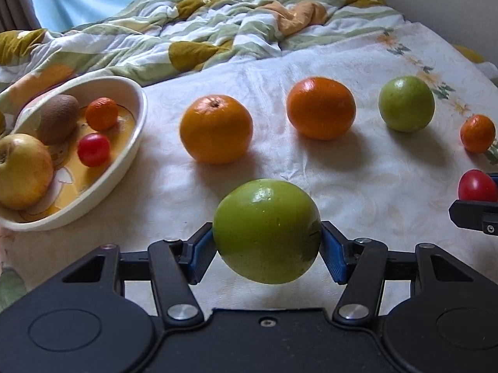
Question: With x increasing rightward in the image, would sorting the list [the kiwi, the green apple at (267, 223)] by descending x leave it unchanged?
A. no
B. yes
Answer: A

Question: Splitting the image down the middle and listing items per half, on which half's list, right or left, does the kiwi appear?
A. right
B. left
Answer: B

